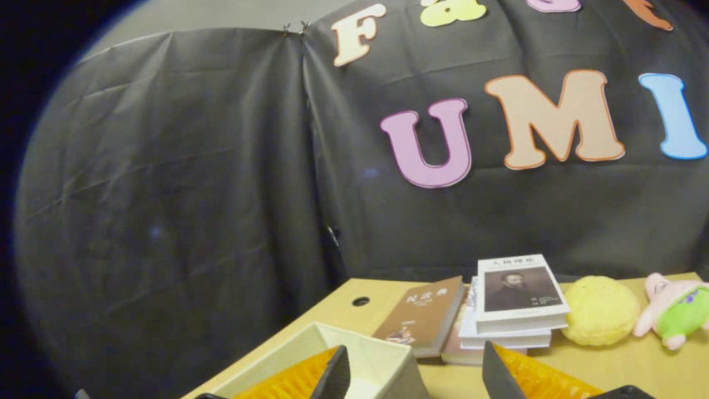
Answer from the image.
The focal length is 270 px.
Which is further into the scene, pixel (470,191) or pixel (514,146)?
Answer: pixel (470,191)
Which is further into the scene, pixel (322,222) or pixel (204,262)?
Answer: pixel (322,222)
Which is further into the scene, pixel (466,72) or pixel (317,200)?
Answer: pixel (317,200)
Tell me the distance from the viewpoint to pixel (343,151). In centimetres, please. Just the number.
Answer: 112.3
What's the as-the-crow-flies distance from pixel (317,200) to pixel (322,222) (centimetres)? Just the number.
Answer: 10.9
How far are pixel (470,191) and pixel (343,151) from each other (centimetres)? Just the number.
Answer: 54.8
